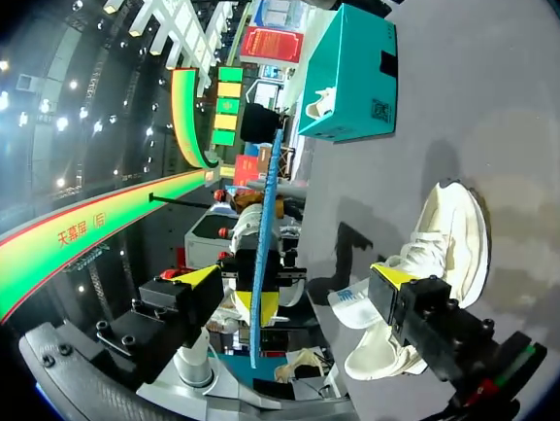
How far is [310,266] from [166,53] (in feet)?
25.337

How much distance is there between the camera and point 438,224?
0.174m

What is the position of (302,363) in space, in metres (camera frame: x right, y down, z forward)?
(0.194, 1.602, 1.709)

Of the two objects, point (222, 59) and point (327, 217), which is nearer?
point (327, 217)

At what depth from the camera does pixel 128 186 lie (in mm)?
5099

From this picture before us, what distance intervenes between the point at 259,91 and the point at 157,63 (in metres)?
3.898

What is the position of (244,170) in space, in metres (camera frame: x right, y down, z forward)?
(-1.186, -1.291, 6.593)

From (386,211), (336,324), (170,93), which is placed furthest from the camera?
(170,93)

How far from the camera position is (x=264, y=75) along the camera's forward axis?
20.837 ft

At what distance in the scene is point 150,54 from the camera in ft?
13.134

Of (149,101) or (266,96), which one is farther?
(266,96)

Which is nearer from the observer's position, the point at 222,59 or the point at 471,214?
the point at 471,214

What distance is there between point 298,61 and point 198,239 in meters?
6.186

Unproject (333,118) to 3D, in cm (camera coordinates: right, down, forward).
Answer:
(10.0, -17.4, 35.3)

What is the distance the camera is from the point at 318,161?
2.874 feet

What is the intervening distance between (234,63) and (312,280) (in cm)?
824.5

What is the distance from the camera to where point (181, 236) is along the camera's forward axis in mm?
7132

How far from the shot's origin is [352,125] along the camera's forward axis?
15.25 inches

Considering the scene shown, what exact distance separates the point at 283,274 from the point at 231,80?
26.346ft

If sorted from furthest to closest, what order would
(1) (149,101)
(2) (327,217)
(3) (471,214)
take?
(1) (149,101) > (2) (327,217) > (3) (471,214)

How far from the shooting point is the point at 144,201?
5.725 metres

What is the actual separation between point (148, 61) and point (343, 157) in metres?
6.960

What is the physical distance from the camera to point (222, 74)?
20.614 feet
